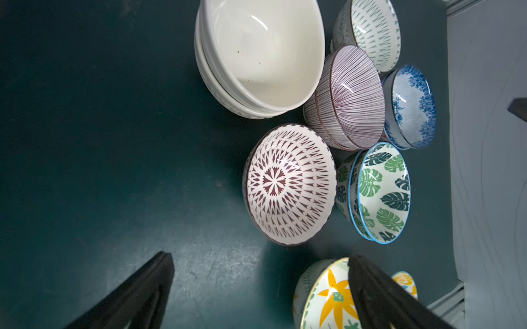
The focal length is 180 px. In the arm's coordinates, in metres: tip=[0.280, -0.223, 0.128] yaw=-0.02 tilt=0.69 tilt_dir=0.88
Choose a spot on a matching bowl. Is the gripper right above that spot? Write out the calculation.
Matching bowl: at (366, 24)
Where the gripper would land: (211, 216)
Offset right in the image ≈ 0.214 m
Offset up in the image ≈ 0.247 m
Image right, in the arm's axes = (cos(yaw), sin(yaw)) = (cos(-0.02), sin(-0.02)) = (1.000, -0.020)
Image up, in the arm's axes = (-sin(yaw), cos(yaw)) = (0.020, 1.000)
Move = offset right × image right + offset up × image up = 0.214 × (1.000, -0.020) + 0.247 × (0.020, 1.000) = (0.219, 0.243) m
New position = tip + move = (0.280, -0.223) + (0.219, 0.243) = (0.499, 0.020) m
Length of the move = √(0.219² + 0.243²) = 0.327 m
Lined up (within 0.02 m)? 0.327 ≥ 0.02, so no
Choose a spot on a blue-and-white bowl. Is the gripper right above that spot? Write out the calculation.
Blue-and-white bowl: at (409, 97)
Where the gripper would land: (211, 216)
Offset right in the image ≈ 0.293 m
Offset up in the image ≈ 0.153 m
Image right, in the arm's axes = (cos(yaw), sin(yaw)) = (cos(-0.02), sin(-0.02)) = (1.000, -0.020)
Image up, in the arm's axes = (-sin(yaw), cos(yaw)) = (0.020, 1.000)
Move = offset right × image right + offset up × image up = 0.293 × (1.000, -0.020) + 0.153 × (0.020, 1.000) = (0.296, 0.147) m
New position = tip + move = (0.280, -0.223) + (0.296, 0.147) = (0.576, -0.076) m
Length of the move = √(0.296² + 0.147²) = 0.330 m
Lined up (within 0.02 m)? 0.330 ≥ 0.02, so no
